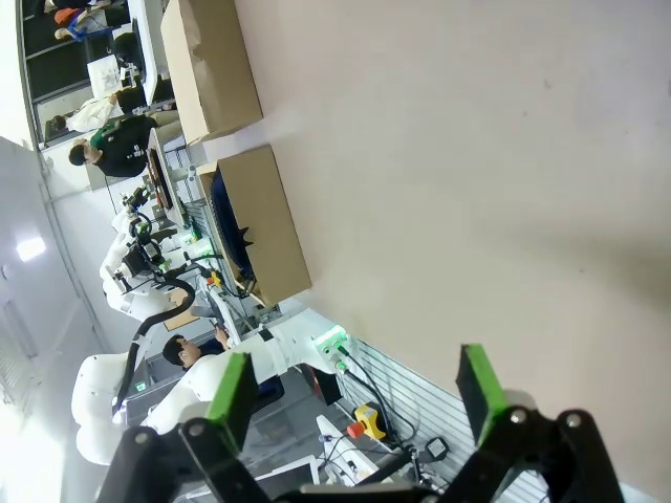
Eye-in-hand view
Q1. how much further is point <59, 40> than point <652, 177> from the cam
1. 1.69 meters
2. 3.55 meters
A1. 2

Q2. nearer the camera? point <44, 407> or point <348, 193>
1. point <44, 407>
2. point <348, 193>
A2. 2

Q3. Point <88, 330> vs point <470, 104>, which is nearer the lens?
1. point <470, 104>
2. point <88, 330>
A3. 1

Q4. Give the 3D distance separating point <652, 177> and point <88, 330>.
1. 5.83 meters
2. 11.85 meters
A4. 1

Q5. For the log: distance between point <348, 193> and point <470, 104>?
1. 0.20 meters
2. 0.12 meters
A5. 1

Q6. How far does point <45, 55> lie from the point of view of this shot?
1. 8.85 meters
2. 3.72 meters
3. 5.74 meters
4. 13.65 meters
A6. 2

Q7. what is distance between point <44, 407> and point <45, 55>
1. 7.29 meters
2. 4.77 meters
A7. 2

